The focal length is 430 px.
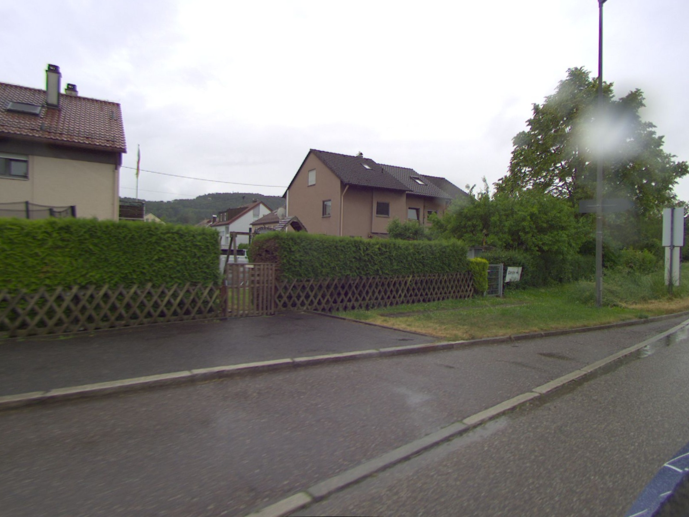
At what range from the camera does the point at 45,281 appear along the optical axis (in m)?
6.06

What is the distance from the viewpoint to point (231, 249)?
14.0 m

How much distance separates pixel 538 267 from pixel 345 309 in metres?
9.53

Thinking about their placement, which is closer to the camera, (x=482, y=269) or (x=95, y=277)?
(x=95, y=277)

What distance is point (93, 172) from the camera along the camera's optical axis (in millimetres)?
18243

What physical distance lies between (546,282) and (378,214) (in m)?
17.5

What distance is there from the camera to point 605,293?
1164 centimetres

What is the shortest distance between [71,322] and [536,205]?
48.8 ft

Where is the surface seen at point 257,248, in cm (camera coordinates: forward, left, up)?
(928, 191, 20)

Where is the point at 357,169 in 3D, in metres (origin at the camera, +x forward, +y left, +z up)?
(34.17, -1.05, 6.81)

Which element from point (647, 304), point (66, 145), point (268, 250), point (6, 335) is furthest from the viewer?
point (66, 145)

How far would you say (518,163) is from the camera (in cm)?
2556

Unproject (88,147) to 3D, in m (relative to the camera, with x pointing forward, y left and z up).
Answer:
(17.56, 10.72, 4.43)

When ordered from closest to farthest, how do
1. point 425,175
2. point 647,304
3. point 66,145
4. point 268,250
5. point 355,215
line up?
point 268,250 → point 647,304 → point 66,145 → point 355,215 → point 425,175

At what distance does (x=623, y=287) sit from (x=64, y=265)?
13937mm

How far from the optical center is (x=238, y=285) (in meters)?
8.06

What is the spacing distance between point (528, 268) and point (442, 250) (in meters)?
4.85

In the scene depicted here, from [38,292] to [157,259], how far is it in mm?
1696

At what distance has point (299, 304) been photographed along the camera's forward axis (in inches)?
351

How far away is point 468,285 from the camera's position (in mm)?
13523

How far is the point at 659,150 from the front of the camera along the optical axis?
20399 mm

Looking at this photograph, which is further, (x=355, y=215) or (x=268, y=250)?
(x=355, y=215)

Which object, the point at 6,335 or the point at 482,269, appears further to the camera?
the point at 482,269
